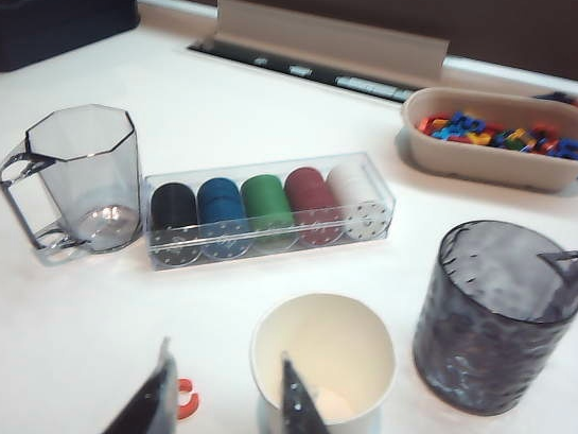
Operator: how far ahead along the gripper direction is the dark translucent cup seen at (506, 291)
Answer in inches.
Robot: approximately 7.0 in
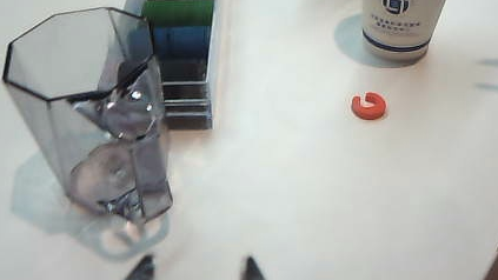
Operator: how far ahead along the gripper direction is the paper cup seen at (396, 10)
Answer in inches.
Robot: approximately 11.7 in
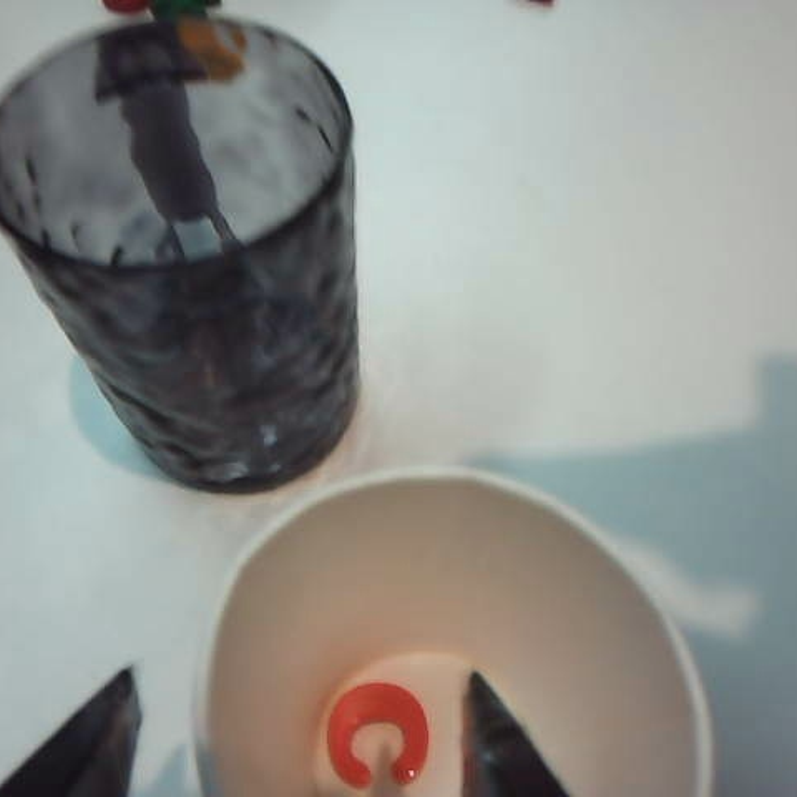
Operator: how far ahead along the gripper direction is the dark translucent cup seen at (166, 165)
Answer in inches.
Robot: approximately 5.8 in
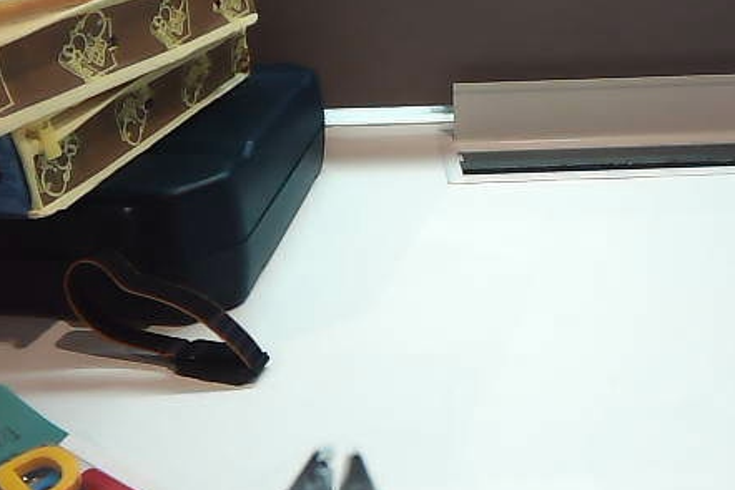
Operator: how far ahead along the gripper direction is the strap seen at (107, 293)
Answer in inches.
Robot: approximately 10.9 in
